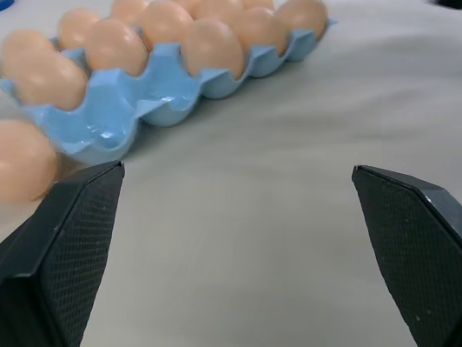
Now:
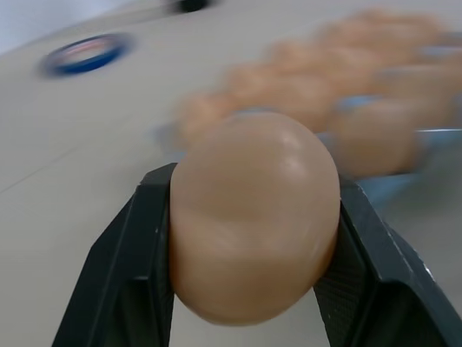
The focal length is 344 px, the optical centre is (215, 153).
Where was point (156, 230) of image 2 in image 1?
on the gripper
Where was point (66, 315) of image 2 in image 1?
on the gripper
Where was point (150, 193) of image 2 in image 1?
on the gripper
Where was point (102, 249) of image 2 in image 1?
on the gripper
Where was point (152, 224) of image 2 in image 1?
on the gripper
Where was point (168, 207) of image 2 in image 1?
on the gripper
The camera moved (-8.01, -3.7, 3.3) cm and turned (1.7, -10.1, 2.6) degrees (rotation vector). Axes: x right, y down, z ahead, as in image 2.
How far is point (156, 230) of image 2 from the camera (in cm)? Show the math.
Same point in image 1: it moves with the camera, so can't triangulate
Depth by eye ≈ 6.3 cm
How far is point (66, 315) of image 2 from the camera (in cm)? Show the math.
Same point in image 1: it moves with the camera, so can't triangulate
Depth by eye ≈ 5.7 cm
